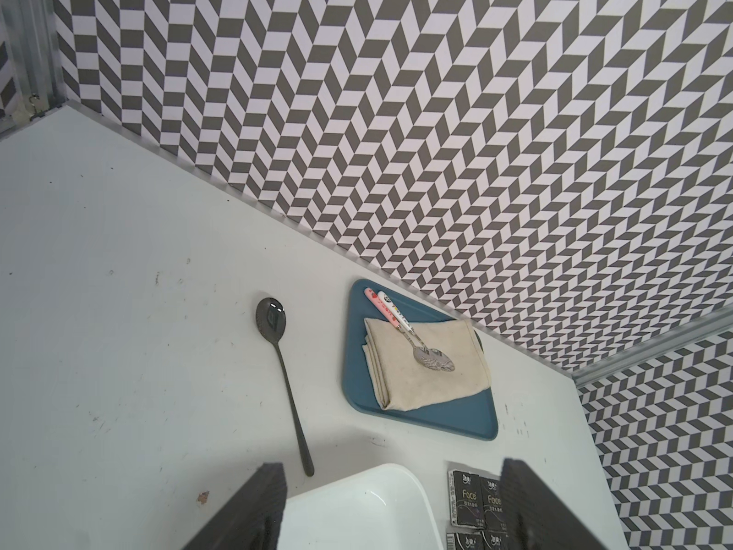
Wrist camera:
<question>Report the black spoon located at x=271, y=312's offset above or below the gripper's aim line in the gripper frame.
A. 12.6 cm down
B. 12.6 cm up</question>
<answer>A</answer>
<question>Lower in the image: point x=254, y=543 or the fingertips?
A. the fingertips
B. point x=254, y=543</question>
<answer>B</answer>
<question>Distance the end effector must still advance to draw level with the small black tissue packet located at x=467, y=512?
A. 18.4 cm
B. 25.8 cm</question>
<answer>A</answer>
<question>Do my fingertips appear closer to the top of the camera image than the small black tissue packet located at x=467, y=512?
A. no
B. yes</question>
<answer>B</answer>
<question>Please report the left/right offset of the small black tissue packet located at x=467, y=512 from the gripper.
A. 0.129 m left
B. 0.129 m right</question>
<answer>B</answer>
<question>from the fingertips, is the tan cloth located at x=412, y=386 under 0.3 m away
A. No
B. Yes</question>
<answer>A</answer>
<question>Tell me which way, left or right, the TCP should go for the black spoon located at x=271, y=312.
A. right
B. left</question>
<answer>B</answer>
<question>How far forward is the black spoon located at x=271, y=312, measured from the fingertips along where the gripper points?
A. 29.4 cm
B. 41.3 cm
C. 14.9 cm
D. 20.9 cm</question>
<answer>A</answer>
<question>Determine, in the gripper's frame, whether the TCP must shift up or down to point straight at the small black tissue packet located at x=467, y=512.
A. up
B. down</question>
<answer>B</answer>
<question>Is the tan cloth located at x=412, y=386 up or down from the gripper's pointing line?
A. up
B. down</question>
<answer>B</answer>
